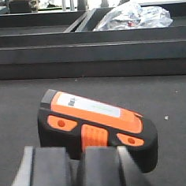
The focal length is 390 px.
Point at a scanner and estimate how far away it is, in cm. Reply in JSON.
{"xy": [98, 125], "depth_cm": 31.6}
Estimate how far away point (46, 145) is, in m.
0.314
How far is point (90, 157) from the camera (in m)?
0.109
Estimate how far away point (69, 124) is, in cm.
31.2
